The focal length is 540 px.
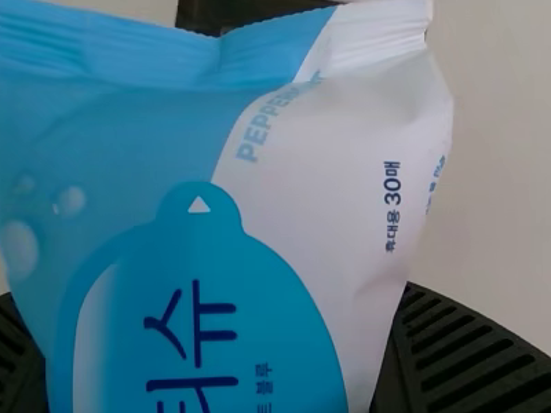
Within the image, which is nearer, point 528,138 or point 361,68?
point 361,68

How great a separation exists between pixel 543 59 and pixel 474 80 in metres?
0.016

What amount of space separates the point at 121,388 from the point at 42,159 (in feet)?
0.121

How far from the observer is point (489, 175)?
13.6 cm

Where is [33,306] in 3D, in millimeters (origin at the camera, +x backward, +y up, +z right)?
(-82, -15, -38)

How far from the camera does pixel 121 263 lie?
0.260ft

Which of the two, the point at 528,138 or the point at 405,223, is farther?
the point at 528,138

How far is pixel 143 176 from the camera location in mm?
79

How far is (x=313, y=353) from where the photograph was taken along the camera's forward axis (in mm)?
84

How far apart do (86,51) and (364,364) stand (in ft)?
0.225

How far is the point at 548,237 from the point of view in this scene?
0.139m

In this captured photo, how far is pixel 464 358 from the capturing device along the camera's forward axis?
0.089m

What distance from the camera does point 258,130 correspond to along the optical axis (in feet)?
0.265

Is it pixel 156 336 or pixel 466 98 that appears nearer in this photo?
pixel 156 336

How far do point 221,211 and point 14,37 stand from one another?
4.6 cm

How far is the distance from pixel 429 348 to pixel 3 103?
8.1cm

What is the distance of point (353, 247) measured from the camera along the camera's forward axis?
0.083 meters

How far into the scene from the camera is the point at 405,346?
0.094 m

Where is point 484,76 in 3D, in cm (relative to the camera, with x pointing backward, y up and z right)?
(-13.1, 3.1, 5.0)

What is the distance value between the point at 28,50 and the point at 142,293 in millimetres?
45

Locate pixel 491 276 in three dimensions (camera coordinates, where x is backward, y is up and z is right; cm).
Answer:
(-14.2, -1.9, 5.7)
